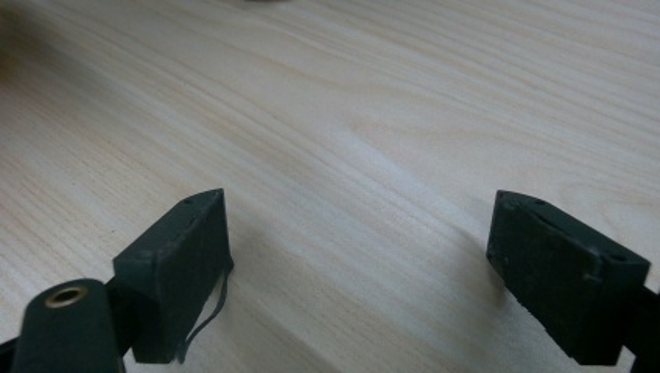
Please tell me the depth of the spot at (x=386, y=47) as seen from the camera. Use millimeters. Answer in JSON. -> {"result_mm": 149}
Going by depth from the camera, is the spot at (x=559, y=188) the nearer one relative to the spot at (x=156, y=38)? Answer in JSON. -> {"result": true}
Where along the depth axis is the spot at (x=435, y=148), counting from the camera? Use millimeters. Answer in JSON. -> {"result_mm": 123}
Checking: how far is the spot at (x=444, y=322) from my camera right now? Use millimeters. Answer in JSON. -> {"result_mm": 94}
How far does the spot at (x=559, y=188) sit from the spot at (x=435, y=148)? Use millimeters. Answer in JSON. -> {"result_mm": 43}
